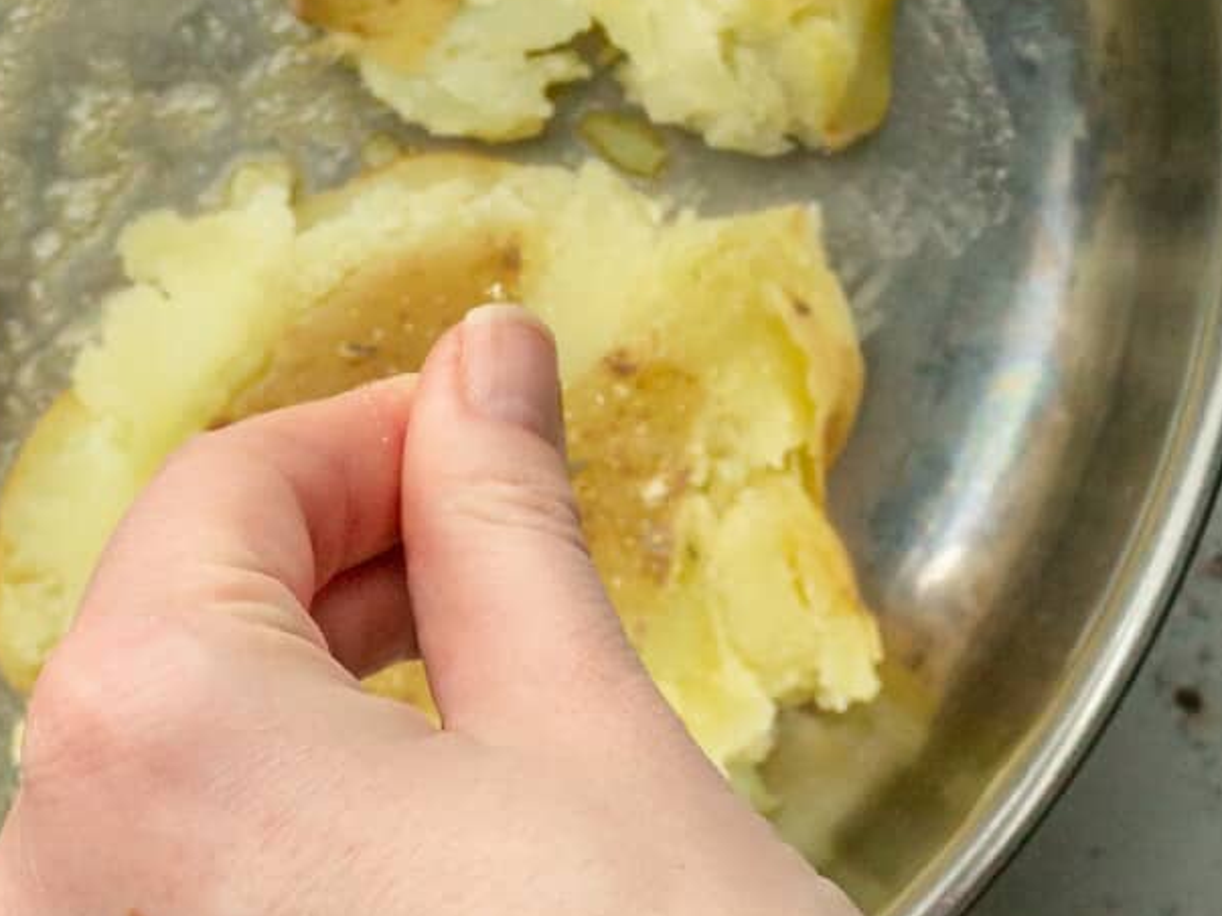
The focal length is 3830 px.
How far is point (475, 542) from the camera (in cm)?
31.7
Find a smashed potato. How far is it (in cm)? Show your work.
Position in the image: (639, 388)
Edges: (92, 335), (835, 452)
Apparent size = √((835 - 92)² + (452 - 335)²) = 752 px
True size ≈ 8.3 cm
Depth = focal length · true size / apparent size = 3830 · 8.3 / 752 = 42.3 cm
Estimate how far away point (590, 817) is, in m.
0.301
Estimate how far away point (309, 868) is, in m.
0.307
